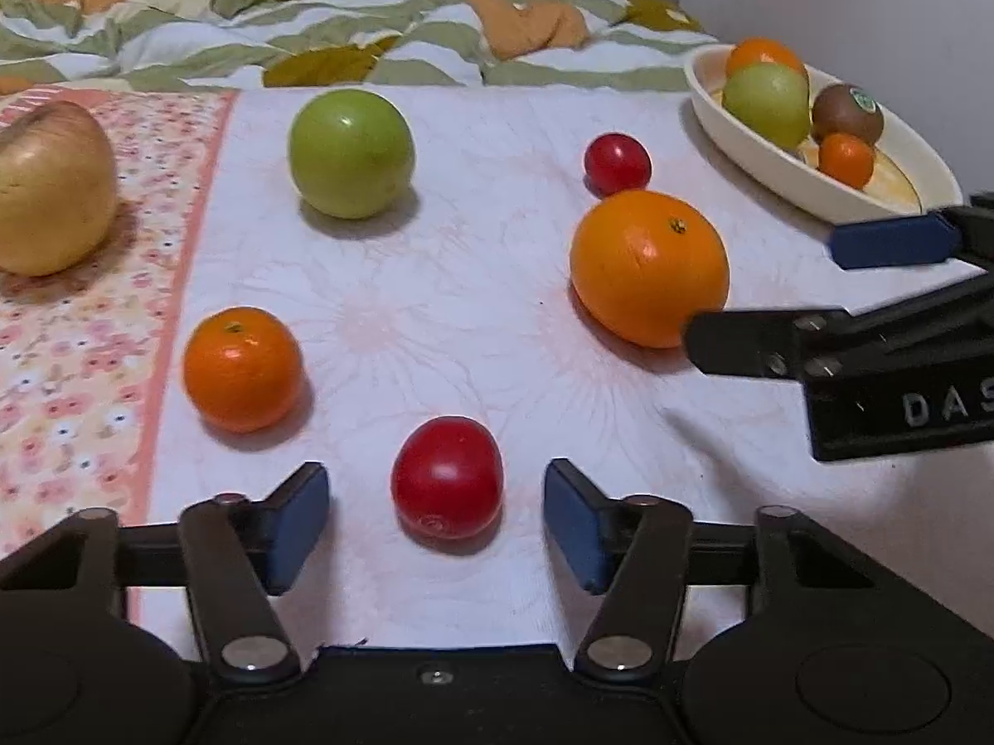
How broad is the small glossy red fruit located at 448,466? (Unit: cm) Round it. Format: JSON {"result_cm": 3}
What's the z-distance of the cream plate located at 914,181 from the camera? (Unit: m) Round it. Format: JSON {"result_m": 0.32}
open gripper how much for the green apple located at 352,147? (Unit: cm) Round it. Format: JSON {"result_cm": 5}
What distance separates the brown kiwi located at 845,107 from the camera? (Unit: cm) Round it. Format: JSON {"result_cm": 32}
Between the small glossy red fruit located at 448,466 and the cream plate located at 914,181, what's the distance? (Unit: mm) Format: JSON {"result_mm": 387}
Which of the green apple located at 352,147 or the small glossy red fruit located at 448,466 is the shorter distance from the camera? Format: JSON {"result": "small glossy red fruit"}
